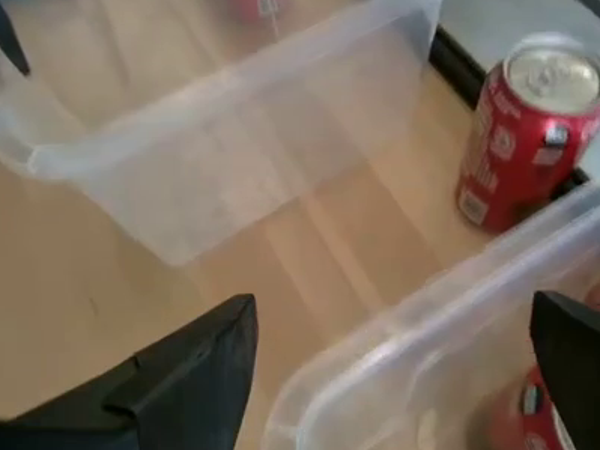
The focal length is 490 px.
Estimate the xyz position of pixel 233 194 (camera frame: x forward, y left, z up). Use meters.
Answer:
(0.309, 0.040, 0.018)

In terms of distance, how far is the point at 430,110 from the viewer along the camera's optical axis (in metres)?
0.394

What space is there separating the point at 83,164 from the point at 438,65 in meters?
0.308

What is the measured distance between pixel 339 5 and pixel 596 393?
45.7 cm

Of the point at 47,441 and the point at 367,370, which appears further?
the point at 367,370

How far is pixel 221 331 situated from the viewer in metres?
0.085

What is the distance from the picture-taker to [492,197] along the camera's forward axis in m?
0.296

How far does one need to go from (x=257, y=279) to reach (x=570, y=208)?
0.691ft

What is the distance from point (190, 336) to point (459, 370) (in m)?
0.248

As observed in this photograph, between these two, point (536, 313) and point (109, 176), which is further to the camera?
point (109, 176)

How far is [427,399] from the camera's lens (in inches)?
11.19

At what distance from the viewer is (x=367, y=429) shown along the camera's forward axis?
28.0cm

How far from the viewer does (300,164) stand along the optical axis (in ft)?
1.073

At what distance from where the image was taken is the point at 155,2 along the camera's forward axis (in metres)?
0.494

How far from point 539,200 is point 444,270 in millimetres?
76

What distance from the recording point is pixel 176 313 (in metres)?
0.331

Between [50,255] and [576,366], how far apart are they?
36.0 centimetres

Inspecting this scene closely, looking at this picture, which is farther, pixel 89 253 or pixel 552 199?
pixel 89 253

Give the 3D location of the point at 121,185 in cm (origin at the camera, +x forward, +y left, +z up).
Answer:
(24.6, 8.5, 1.9)

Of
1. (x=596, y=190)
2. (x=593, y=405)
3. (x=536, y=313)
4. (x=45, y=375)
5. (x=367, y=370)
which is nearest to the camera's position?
(x=593, y=405)

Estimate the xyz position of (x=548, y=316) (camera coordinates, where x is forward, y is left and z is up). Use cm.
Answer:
(9.4, -5.1, -1.9)

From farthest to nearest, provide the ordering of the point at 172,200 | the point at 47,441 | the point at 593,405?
1. the point at 172,200
2. the point at 593,405
3. the point at 47,441

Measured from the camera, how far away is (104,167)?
0.217m
